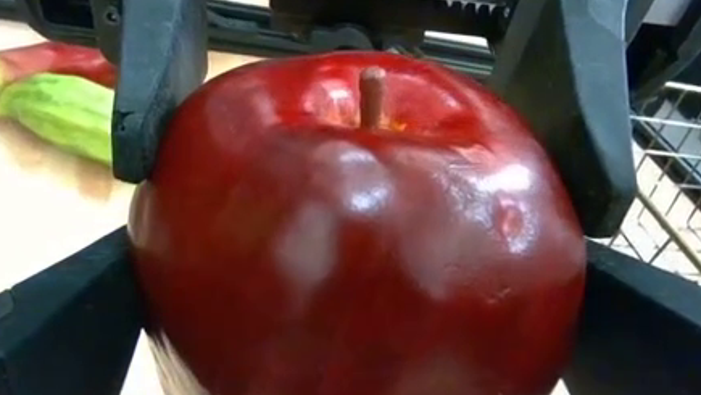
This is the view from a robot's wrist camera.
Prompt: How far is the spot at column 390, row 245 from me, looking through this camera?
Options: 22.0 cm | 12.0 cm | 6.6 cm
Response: 6.6 cm

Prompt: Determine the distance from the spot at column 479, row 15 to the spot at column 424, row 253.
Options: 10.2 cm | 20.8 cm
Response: 10.2 cm

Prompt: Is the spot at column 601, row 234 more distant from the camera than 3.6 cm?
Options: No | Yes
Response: Yes

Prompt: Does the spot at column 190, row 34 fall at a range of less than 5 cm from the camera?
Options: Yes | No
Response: No

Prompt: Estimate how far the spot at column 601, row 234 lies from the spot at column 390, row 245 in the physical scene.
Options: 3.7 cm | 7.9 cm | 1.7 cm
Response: 3.7 cm

